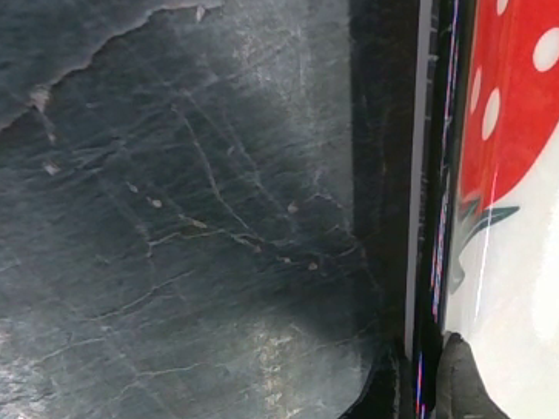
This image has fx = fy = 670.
Report the depth value at the point at x=25, y=140.
Answer:
That's 3.8 inches.
Please tell me the depth of the point at x=365, y=345 as seen from the camera.
Answer:
The camera is 5.7 inches from the point at x=365, y=345.
hey which is further back, the point at x=367, y=392 or the point at x=541, y=267
Answer:
That would be the point at x=541, y=267.
For this image, determine the depth of the point at x=370, y=201.
Answer:
It's about 4.8 inches away.
The point at x=339, y=258: less than 2 inches from camera? Return a boolean.
Answer:
False
